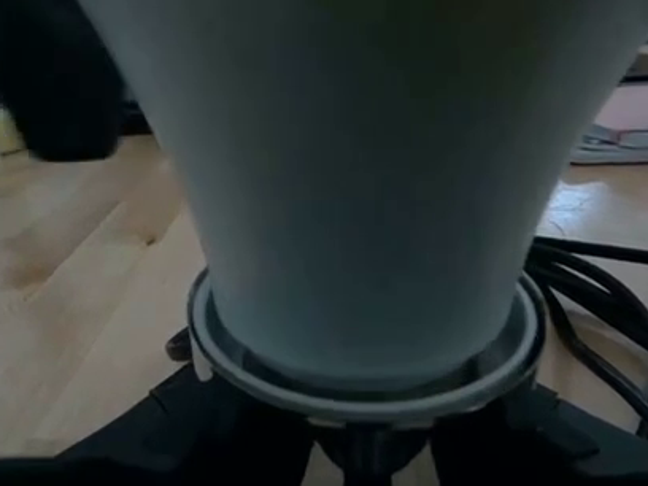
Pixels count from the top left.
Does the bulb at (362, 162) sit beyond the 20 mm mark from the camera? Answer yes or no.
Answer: Yes
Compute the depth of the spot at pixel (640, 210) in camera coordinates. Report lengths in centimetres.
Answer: Around 27.7 cm.
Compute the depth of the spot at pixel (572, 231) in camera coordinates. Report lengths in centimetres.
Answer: About 25.8 cm.
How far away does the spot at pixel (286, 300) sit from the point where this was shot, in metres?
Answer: Somewhere near 0.064 m.
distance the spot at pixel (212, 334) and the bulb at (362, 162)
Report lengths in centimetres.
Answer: That's roughly 3.9 cm.
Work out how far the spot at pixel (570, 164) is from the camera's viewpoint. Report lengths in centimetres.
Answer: It's 34.6 cm away.
